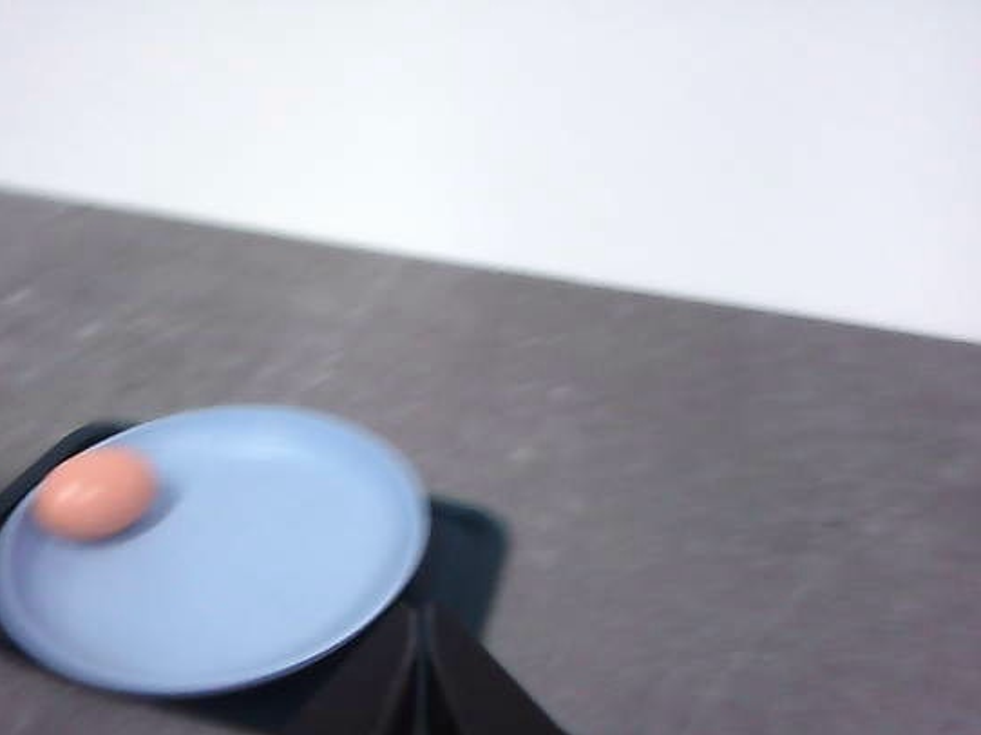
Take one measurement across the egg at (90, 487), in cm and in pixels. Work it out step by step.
Actual size ≈ 4.4 cm
Opposite edges: (75, 456), (113, 533)
Apparent size = √((113 - 75)² + (533 - 456)²) = 86 px
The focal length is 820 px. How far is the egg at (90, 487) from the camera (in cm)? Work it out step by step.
Distance from the camera = focal length × actual size / apparent size = 820 × 4.4 / 86 = 42.0 cm
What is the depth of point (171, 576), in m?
0.405
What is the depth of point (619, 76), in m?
0.651
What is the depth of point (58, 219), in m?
0.781
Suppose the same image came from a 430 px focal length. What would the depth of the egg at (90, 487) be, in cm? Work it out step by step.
Distance from the camera = focal length × actual size / apparent size = 430 × 4.4 / 86 = 22.0 cm
